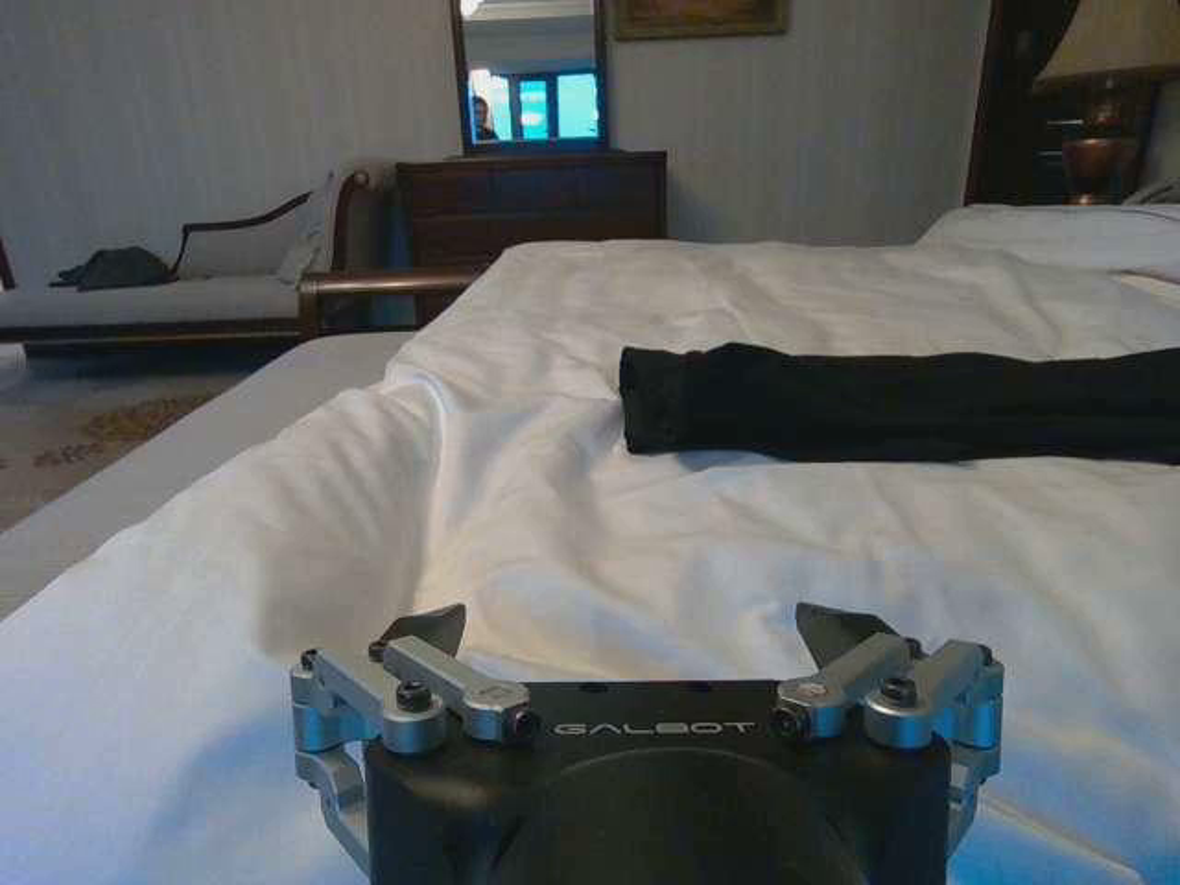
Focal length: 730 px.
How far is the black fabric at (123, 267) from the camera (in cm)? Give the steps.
Real span: about 49.5 cm
Edge pixels: (60, 273), (165, 264)
Apparent span = sqrt((165 - 60)^2 + (273 - 264)^2) = 105 px
Depth = focal length * real span / apparent span = 730 * 49.5 / 105 = 344.1 cm
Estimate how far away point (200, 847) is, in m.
0.218
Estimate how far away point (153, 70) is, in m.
3.314
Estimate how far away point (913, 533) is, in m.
0.366
